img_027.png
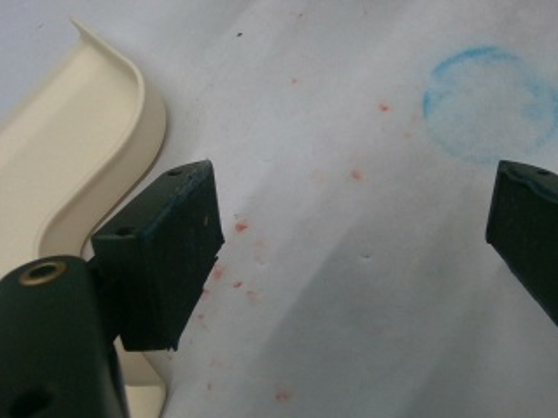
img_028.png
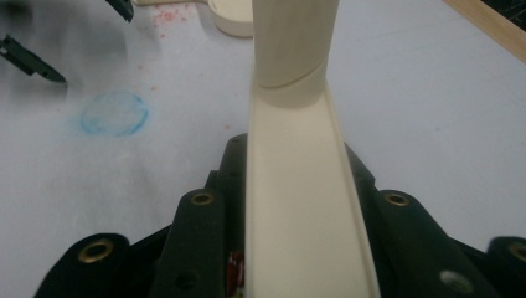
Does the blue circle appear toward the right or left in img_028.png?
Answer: left
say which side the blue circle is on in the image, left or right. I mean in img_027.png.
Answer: right
